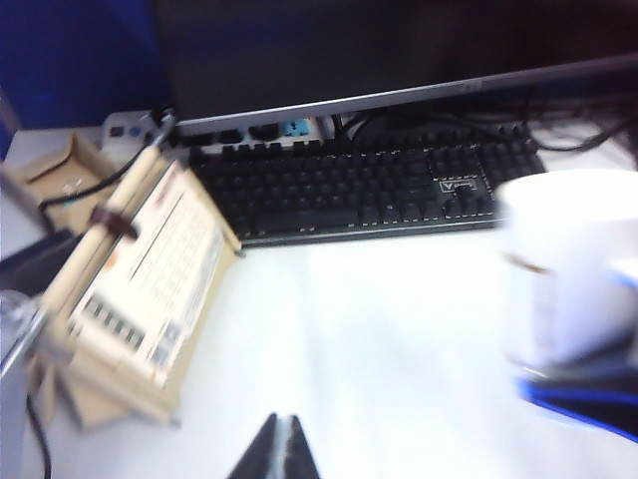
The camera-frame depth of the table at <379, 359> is 0.44 meters.
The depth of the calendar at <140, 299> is 0.36 meters.
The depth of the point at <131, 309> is 0.35 meters.
